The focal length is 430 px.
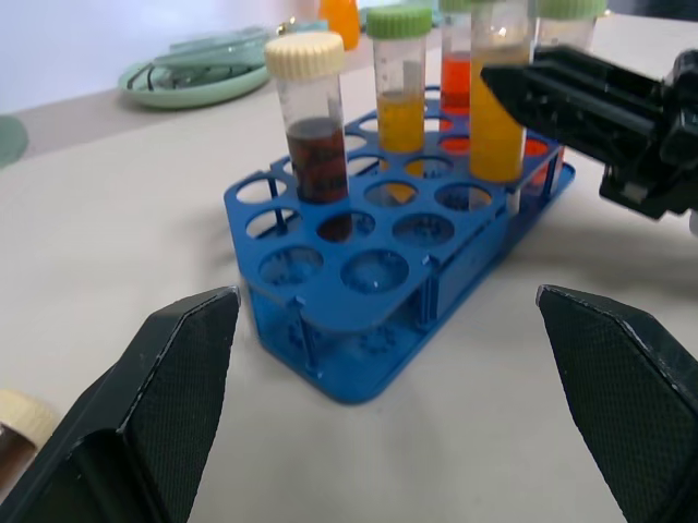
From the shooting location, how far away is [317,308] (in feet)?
0.556

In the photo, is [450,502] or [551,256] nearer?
[450,502]

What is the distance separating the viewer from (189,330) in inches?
3.03

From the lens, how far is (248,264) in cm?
19.8

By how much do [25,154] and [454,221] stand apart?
458 mm

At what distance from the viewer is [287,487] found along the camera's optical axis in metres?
0.156

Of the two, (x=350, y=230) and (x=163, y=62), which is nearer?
(x=350, y=230)

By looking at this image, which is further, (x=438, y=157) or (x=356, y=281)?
(x=438, y=157)

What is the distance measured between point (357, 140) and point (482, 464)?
8.82 inches

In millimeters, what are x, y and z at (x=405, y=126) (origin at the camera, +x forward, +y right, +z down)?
(264, 35, -84)

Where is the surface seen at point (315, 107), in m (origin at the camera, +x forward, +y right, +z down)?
(0.203, -0.016, -0.074)

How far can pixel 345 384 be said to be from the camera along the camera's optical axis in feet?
0.610

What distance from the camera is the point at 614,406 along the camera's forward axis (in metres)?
0.074

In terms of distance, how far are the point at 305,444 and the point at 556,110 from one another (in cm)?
17.6

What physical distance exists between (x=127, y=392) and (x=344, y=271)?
0.134 meters

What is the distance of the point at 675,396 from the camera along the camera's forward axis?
0.200ft

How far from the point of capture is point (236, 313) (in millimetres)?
102

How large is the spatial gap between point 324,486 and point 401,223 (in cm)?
12.3

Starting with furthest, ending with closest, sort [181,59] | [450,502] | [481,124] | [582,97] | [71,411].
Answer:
[181,59] → [481,124] → [582,97] → [450,502] → [71,411]

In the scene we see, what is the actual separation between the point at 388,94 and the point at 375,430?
0.611ft

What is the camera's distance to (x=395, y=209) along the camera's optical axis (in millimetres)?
223

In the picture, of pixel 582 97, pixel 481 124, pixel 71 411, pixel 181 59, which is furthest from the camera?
pixel 181 59

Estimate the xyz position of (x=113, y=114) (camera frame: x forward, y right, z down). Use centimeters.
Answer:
(51.4, -28.2, -17.9)
